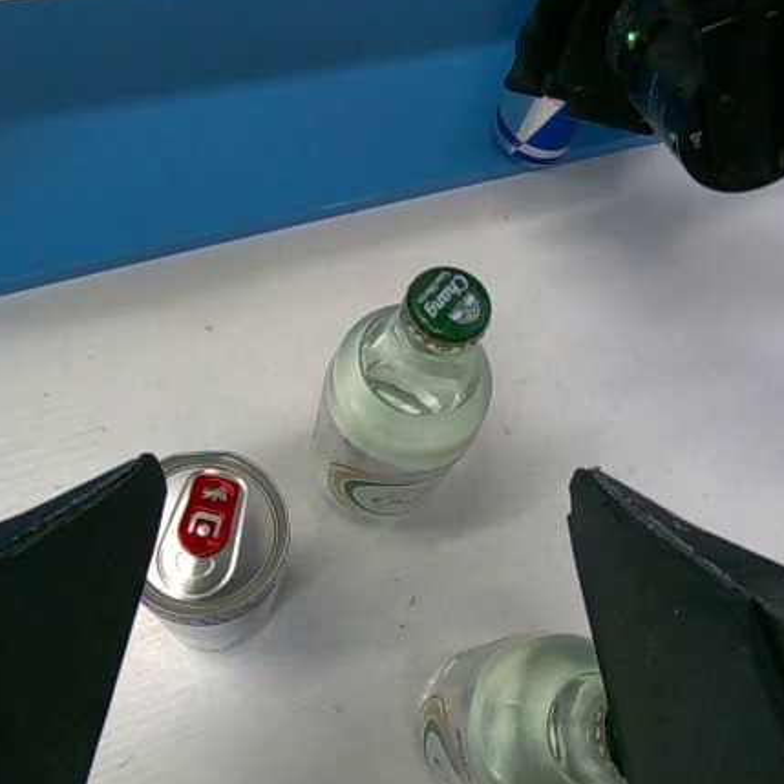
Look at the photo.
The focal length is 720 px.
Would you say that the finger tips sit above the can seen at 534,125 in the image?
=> no
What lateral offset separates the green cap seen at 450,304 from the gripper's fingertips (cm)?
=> 2.3 to the right
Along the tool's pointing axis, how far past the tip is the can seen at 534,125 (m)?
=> 0.319
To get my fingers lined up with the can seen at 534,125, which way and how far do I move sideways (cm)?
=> 8.8 to the right
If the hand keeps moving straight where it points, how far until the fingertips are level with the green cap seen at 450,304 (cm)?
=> 8.1
